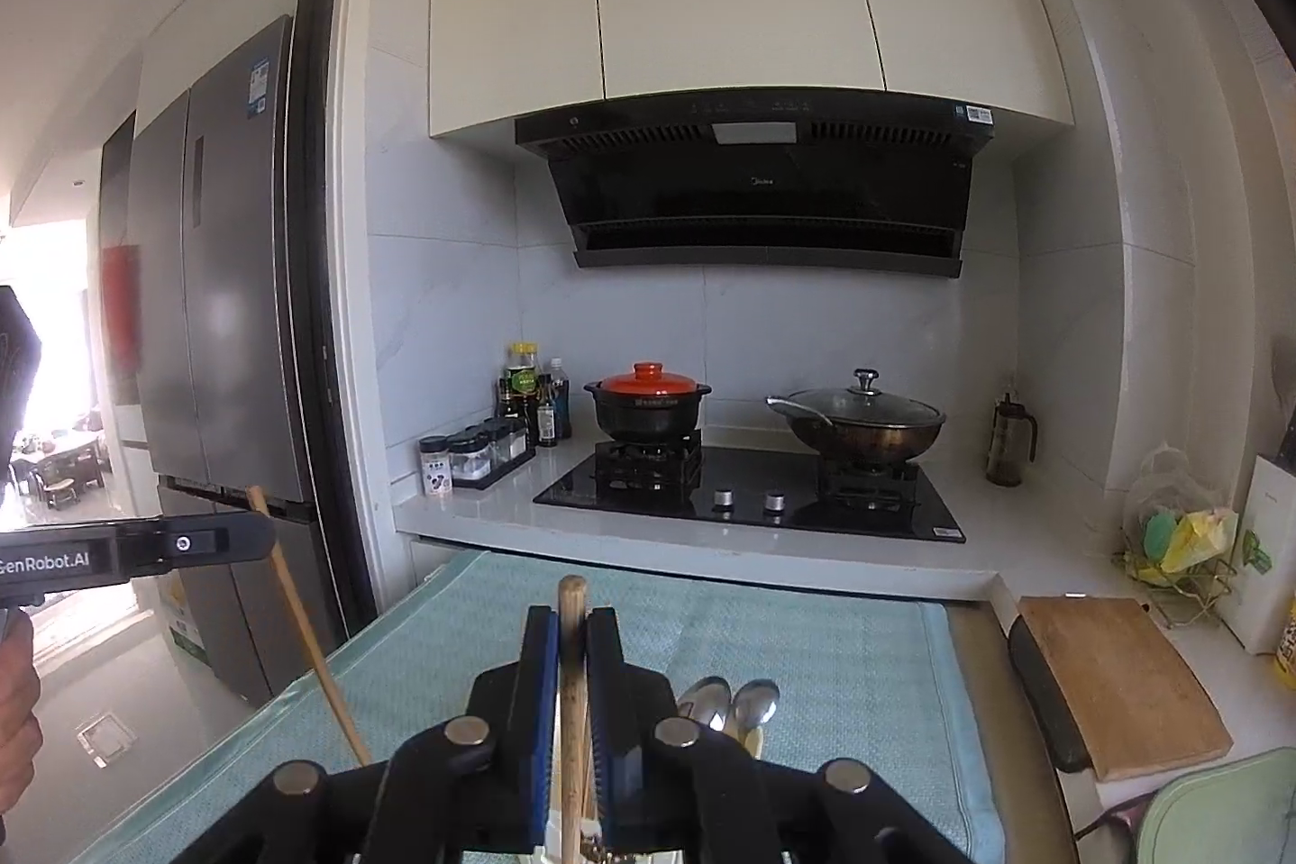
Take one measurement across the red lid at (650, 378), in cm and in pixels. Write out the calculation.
Actual size ≈ 16.7 cm
Edges: (606, 378), (690, 378)
Apparent size = 690 - 606 = 84 px
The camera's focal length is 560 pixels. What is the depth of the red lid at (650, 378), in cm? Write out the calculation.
Depth = focal length · actual size / apparent size = 560 · 16.7 / 84 = 111.3 cm
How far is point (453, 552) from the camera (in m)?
0.995
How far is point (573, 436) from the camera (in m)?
1.424
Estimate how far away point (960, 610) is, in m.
0.639
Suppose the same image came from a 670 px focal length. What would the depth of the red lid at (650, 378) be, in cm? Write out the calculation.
Depth = focal length · actual size / apparent size = 670 · 16.7 / 84 = 133.2 cm
